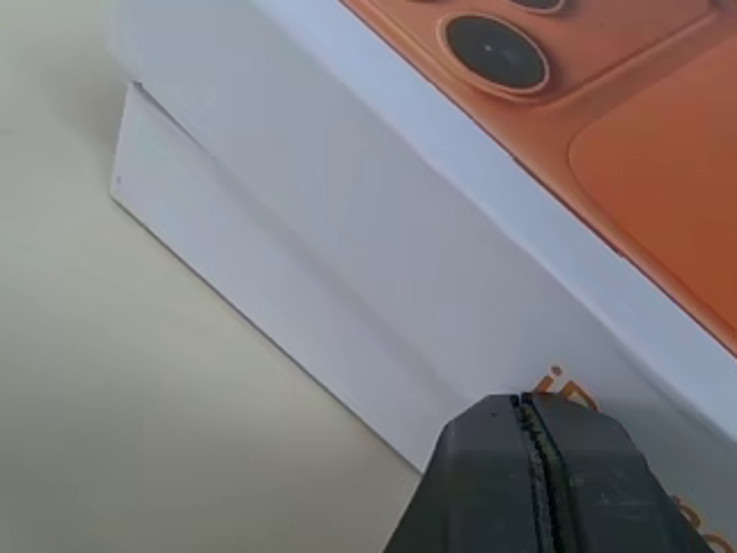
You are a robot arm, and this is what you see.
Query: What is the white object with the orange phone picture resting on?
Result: It is resting on a plain, pale cream surface.
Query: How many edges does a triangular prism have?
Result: A triangular prism has nine edges.
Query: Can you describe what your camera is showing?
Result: My dark gripper is over a white object printed with orange lettering and a picture of an orange phone with camera lenses, on a pale cream surface.
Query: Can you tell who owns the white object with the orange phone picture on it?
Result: No, I can't tell who owns it from the photo.
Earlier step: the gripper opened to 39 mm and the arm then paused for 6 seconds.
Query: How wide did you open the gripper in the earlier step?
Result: I opened the gripper to 39 mm.
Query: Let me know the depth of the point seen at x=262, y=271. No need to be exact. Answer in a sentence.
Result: That's 13 cm.
